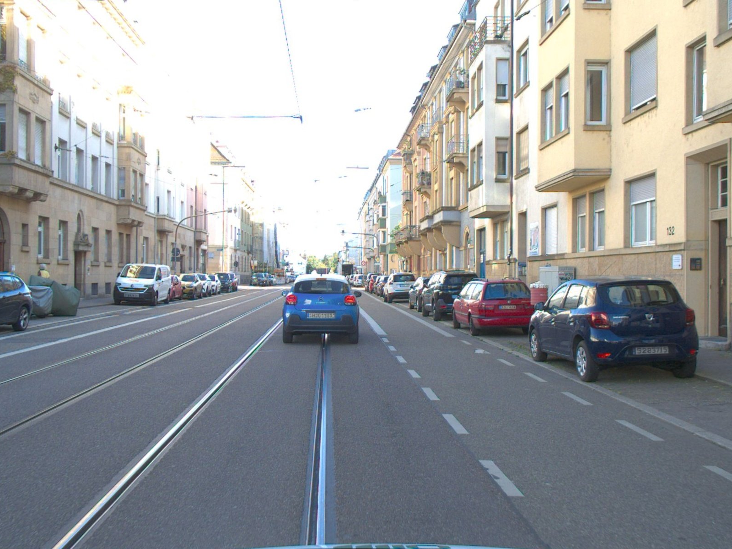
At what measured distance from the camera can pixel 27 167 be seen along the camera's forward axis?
2786 centimetres

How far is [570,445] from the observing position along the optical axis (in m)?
6.95

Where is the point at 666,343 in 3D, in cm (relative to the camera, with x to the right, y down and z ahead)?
(437, 96, 1082)

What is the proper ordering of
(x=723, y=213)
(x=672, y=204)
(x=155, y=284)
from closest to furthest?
(x=723, y=213), (x=672, y=204), (x=155, y=284)

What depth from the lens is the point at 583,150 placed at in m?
20.2

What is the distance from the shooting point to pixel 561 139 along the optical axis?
70.0 ft

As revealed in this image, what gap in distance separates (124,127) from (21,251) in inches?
730

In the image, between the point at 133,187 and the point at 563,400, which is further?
the point at 133,187

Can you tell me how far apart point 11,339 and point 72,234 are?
18.6m

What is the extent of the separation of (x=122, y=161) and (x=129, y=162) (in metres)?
0.39

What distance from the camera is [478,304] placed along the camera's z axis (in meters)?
19.1

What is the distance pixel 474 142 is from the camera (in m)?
33.6

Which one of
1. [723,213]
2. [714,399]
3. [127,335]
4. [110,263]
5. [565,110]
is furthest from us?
[110,263]

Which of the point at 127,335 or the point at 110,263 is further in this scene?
the point at 110,263

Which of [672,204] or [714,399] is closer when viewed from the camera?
[714,399]

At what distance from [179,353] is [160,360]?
37.2 inches

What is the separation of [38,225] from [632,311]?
27.1 metres

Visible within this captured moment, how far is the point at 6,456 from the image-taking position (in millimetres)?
6199

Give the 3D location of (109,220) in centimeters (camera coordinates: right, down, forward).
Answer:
(-1441, -289, 4115)

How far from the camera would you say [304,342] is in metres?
16.6

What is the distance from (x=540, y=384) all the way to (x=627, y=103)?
1095cm

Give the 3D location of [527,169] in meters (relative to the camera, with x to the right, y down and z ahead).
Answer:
(6.19, -3.83, 28.37)

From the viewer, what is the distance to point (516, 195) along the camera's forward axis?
30320 millimetres
